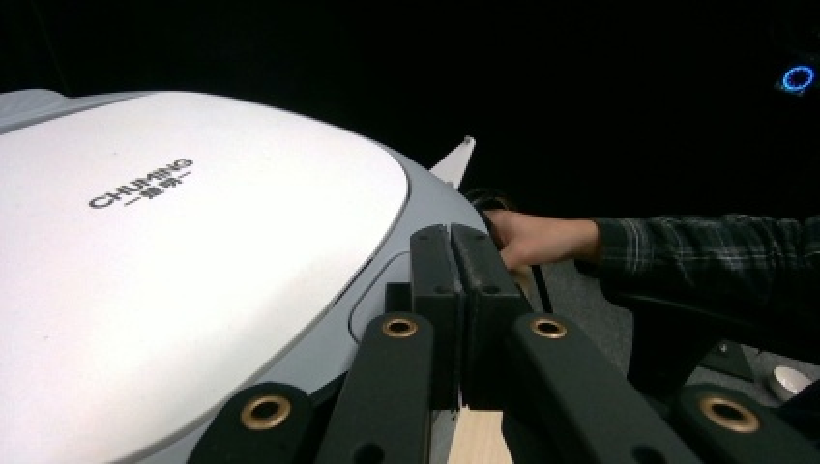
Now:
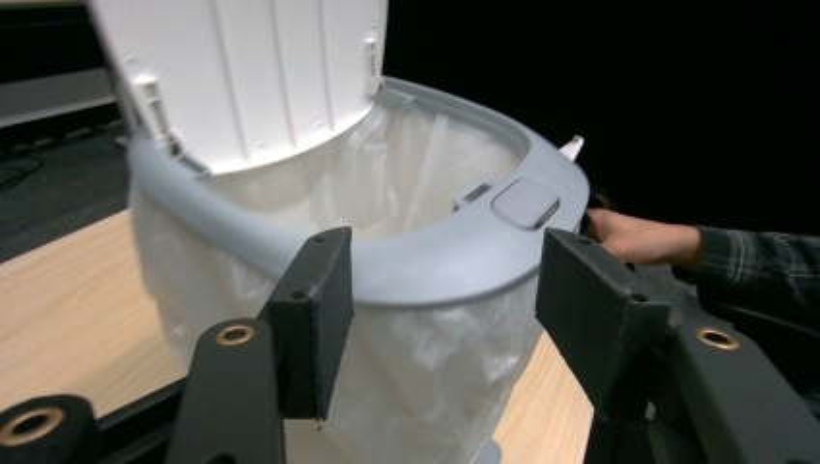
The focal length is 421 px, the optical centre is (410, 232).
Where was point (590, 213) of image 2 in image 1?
[491, 216]
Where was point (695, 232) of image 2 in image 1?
[592, 226]
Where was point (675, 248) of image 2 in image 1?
[576, 244]
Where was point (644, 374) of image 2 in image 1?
on the gripper
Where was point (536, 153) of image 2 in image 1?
[411, 196]
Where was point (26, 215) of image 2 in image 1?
out of view
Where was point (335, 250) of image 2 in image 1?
on the gripper
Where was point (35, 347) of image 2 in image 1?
out of view
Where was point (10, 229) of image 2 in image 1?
out of view
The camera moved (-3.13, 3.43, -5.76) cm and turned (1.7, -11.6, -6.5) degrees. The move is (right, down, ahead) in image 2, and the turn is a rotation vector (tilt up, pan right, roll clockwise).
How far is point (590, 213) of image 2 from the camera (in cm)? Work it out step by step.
Match in image 1: (491, 216)
Lens distortion: small
With the camera's turn undone = (491, 216) rotated by (-1.7, 11.6, 6.5) degrees = (585, 243)
Disparity in y = 243 - 213 = 30 px
Pixels from centre = 243 - 232 = 11 px
Depth = (focal length * move down - pixels from centre * move ahead) / disparity = (421 * 3.43 - 11 * (-5.76)) / 30 = (1444.03 - (-63.36)) / 30 = 1507.39 / 30 = 50.2 cm
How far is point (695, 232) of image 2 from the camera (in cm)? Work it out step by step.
Match in image 1: (592, 226)
Lens distortion: small
With the camera's turn undone = (592, 226) rotated by (-1.7, 11.6, 6.5) degrees = (703, 267)
Disparity in y = 267 - 232 = 35 px
Pixels from centre = 267 - 232 = 35 px
Depth = (focal length * move down - pixels from centre * move ahead) / disparity = (421 * 3.43 - 35 * (-5.76)) / 35 = (1444.03 - (-201.6)) / 35 = 1645.63 / 35 = 47.0 cm
